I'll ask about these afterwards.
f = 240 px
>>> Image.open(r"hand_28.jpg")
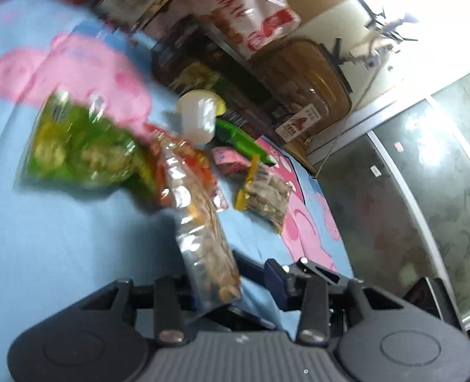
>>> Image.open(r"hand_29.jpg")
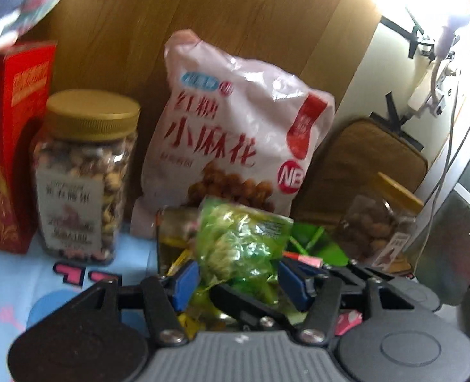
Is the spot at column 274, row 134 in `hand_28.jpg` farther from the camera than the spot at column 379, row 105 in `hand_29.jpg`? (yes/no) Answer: yes
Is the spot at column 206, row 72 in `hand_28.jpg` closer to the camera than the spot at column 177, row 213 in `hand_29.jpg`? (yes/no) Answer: no
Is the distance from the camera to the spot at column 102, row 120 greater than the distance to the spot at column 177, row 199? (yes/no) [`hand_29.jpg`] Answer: no
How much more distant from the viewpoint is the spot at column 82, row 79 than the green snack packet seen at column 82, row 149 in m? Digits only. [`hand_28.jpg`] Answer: 0.036
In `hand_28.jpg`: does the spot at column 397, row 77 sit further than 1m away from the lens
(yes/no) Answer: no
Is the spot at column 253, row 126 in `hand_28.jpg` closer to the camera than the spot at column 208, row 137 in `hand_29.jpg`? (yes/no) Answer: no
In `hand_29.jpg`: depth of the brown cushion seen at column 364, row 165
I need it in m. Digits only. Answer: 0.373
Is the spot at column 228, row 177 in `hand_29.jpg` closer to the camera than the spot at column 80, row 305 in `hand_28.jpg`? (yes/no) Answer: no
